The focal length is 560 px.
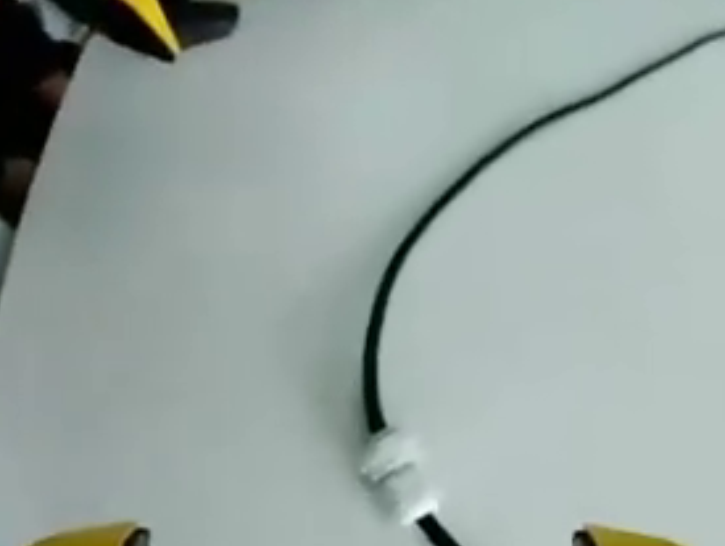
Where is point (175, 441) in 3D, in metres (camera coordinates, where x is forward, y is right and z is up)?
(0.206, -0.074, -0.067)

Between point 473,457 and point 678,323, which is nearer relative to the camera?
point 473,457

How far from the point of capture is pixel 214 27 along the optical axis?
1.434 ft

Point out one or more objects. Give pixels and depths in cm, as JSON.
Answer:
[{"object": "gland", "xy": [394, 476], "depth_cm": 18.8}]

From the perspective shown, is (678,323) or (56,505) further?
(678,323)

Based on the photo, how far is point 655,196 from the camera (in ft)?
0.92

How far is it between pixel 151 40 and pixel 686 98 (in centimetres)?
35.5

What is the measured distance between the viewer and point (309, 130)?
0.34 meters

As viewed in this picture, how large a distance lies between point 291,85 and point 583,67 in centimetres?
21.8

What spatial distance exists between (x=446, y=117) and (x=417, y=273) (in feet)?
0.43

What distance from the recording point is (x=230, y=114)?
14.19 inches

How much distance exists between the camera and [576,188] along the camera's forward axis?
11.32 inches

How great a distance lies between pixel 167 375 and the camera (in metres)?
0.23

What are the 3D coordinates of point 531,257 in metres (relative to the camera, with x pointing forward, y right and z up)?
(0.257, 0.080, 0.007)

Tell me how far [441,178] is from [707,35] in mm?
352

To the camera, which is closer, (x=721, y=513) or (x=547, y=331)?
(x=721, y=513)

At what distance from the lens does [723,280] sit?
0.24 metres

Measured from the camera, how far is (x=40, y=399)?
0.723ft
